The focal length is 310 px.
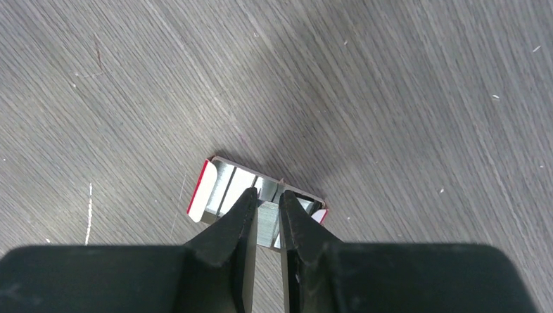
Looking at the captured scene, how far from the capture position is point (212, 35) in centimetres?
14.6

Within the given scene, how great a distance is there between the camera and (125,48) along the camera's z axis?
5.92 inches

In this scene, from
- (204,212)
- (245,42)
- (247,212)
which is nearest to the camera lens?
(247,212)

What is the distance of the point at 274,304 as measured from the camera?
20.8cm

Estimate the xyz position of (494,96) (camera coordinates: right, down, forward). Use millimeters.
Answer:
(105, -29, 147)

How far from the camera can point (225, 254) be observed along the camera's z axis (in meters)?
0.07

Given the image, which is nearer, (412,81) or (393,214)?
(412,81)

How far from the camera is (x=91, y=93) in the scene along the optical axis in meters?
0.16

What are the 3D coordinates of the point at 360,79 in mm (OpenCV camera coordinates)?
(41, -37, 149)

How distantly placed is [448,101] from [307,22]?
7.9 cm

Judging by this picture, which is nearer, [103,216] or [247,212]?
[247,212]

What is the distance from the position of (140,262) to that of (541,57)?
182mm

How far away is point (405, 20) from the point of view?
138 mm

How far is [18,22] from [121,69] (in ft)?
0.18

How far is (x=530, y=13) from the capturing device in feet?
0.44

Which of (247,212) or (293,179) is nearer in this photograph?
(247,212)

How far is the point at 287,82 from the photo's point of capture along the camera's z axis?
0.15m

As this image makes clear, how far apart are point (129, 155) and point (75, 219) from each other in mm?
64

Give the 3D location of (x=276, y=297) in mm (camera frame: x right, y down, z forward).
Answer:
(0, 96, 206)

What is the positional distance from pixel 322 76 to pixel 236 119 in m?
0.05

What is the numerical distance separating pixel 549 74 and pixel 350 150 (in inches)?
3.83

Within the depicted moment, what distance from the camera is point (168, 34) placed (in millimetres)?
147

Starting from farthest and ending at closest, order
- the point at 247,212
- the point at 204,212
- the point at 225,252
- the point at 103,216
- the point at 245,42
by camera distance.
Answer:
the point at 103,216 → the point at 204,212 → the point at 245,42 → the point at 247,212 → the point at 225,252
